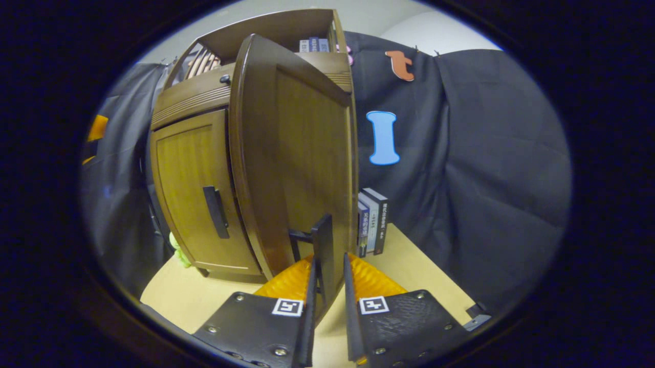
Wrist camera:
> I want to know how far the spot at x=265, y=104 is from the camera.
A. 9.9 centimeters
B. 18.6 centimeters
C. 34.8 centimeters
A.
> Compare the depth of the spot at x=328, y=115 and the spot at x=362, y=79. Which is farther?
A. the spot at x=362, y=79
B. the spot at x=328, y=115
A.
> Estimate the distance between the camera and the spot at x=285, y=245.
A. 13.0 centimeters
B. 8.6 centimeters
C. 5.7 centimeters
D. 3.7 centimeters
A.
> Need to know how much deeper the spot at x=452, y=125 is than the spot at x=354, y=301.
A. 11.6 centimeters
B. 5.4 centimeters
C. 54.7 centimeters
D. 25.2 centimeters
C.
> How long would a straight line from the spot at x=446, y=228 to the spot at x=265, y=104 be?
A. 94.6 centimeters
B. 143.7 centimeters
C. 218.4 centimeters
D. 331.7 centimeters
A.
> What's the as-the-crow-flies distance from the spot at x=328, y=115 to the spot at x=354, y=301?
A. 14.3 centimeters
B. 20.7 centimeters
B.
> Please tell me the depth of the spot at x=446, y=228 as seen from the camera.
A. 32.3 centimeters
B. 68.5 centimeters
B.
